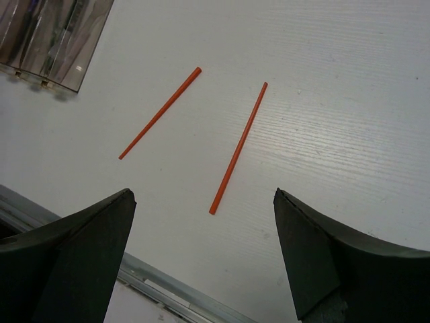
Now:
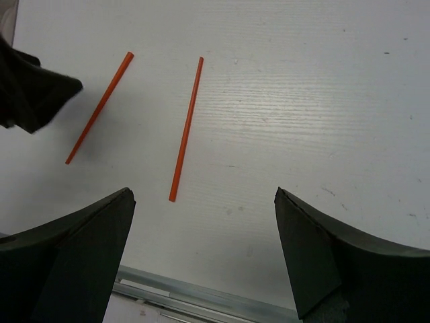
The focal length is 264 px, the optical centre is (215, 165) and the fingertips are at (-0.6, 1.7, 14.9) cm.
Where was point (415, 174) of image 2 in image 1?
out of view
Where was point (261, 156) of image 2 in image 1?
[309, 187]
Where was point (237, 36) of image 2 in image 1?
[304, 68]
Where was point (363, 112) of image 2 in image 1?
[426, 162]
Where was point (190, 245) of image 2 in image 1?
[221, 261]
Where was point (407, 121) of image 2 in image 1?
out of view
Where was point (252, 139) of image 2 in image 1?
[302, 169]
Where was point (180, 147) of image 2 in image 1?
[230, 163]
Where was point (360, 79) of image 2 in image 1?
[426, 128]
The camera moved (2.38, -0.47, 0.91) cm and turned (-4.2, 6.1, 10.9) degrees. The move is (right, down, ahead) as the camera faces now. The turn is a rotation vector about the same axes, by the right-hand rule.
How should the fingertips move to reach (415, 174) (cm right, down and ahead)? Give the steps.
In image 1: out of view, so can't triangulate
Depth by eye ~ 26.9 cm
Right of the camera ~ 20.7 cm
Down from the camera ~ 0.9 cm
Offset = (right, down, depth) - fingertips = (20.7, 0.9, 26.9) - (-0.6, 1.7, 14.9) = (21.3, -0.8, 12.0) cm
If I closed now, would that point be between the fingertips? no
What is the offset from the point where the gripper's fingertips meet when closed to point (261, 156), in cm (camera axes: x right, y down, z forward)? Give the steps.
In image 1: (309, 187)
Lens distortion: small
Without the rotation = (309, 187) rotated by (4.2, -6.1, -10.9) degrees = (279, 152)
Disparity in x = 279 - 261 = 18 px
Pixels from centre = 279 - 215 = 64 px
Depth = (focal length * move right - pixels from centre * move ahead) / disparity = (264 * 2.38 - 64 * 0.91) / 18 = (628.32 - 58.24) / 18 = 570.08 / 18 = 31.7 cm
Right of the camera = (x - centre x) * depth / focal length = (261 - 215) * 31.7 / 264 = 5.5 cm
Down from the camera = (y - centre y) * depth / focal length = (156 - 165) * 31.7 / 264 = -1.1 cm
Offset = (right, down, depth) - fingertips = (5.5, -1.1, 31.7) - (-0.6, 1.7, 14.9) = (6.1, -2.8, 16.8) cm
If I closed now, would that point be between the fingertips? no
